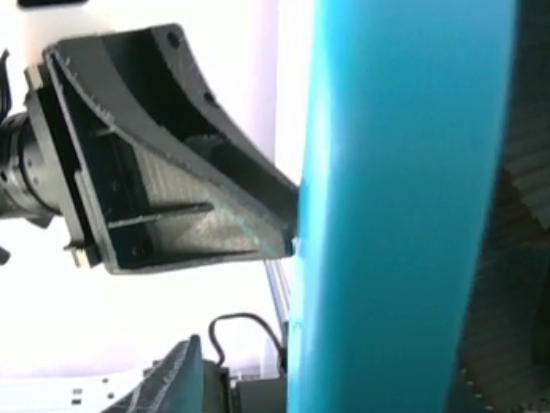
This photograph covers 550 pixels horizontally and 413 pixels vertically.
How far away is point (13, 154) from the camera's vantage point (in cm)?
29.7

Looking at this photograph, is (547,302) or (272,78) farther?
(272,78)

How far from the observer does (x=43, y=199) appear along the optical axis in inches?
11.80

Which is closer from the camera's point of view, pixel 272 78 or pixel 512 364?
pixel 512 364

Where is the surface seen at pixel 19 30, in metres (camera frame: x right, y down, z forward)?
(-0.103, -0.070, 0.255)

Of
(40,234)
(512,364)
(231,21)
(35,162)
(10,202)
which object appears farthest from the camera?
(40,234)

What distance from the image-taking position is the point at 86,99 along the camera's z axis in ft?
0.80

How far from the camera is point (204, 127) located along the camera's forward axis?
276 mm

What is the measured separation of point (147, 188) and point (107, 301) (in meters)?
0.67

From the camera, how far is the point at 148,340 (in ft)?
3.03

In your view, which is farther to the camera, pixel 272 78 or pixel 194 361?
pixel 272 78

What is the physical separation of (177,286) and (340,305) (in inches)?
33.35

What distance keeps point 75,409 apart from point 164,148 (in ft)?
1.18

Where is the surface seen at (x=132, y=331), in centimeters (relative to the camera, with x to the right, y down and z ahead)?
(-21.2, 18.6, 91.2)

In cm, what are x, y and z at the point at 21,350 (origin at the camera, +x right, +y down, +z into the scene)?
(-38.0, 21.5, 90.6)

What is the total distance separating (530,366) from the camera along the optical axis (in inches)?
6.72

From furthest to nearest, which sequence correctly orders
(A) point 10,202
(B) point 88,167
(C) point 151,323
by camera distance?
(C) point 151,323 → (A) point 10,202 → (B) point 88,167

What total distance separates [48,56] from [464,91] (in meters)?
0.23

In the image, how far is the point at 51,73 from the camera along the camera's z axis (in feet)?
0.82

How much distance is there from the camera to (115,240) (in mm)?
256

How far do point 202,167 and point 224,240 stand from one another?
0.099ft

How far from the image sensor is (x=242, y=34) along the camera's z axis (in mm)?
720

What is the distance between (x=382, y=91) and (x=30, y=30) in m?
0.24
